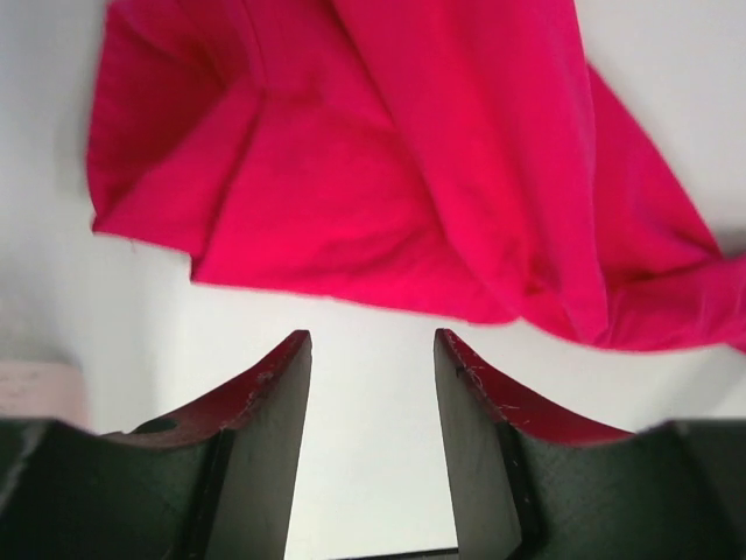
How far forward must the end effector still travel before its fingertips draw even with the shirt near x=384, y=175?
3.4 in
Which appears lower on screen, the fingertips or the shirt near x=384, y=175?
the fingertips
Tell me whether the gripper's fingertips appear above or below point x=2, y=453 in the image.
above
